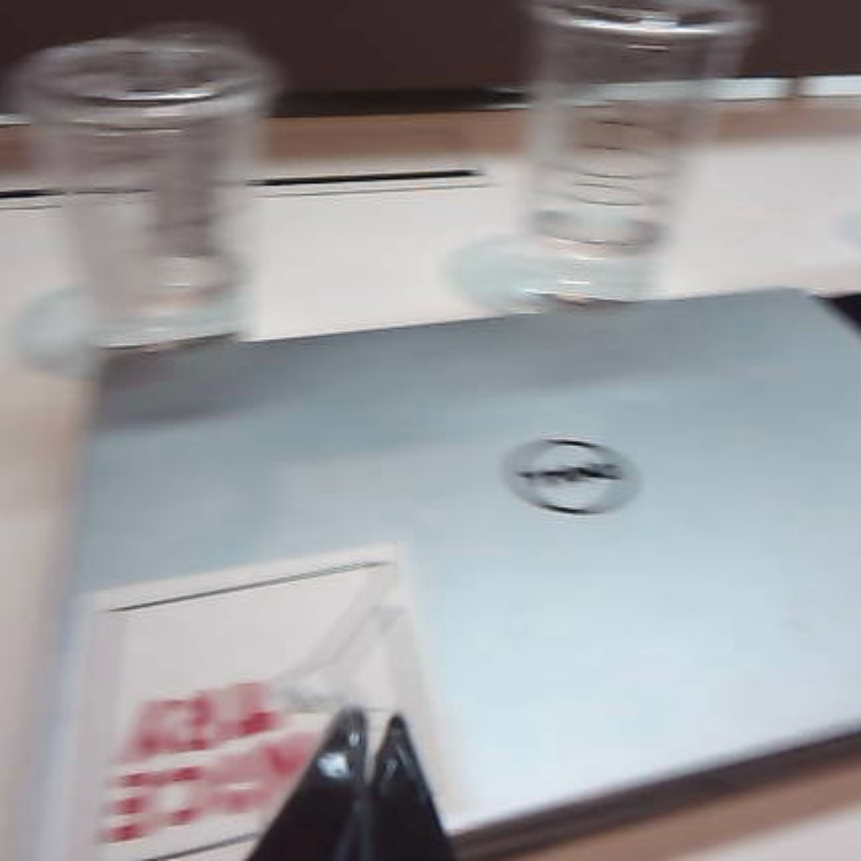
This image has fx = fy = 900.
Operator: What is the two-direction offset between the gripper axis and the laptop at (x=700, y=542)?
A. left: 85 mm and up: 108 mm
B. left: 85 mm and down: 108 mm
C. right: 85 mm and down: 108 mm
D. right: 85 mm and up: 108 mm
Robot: C
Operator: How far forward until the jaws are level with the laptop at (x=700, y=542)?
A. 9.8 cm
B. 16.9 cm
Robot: B
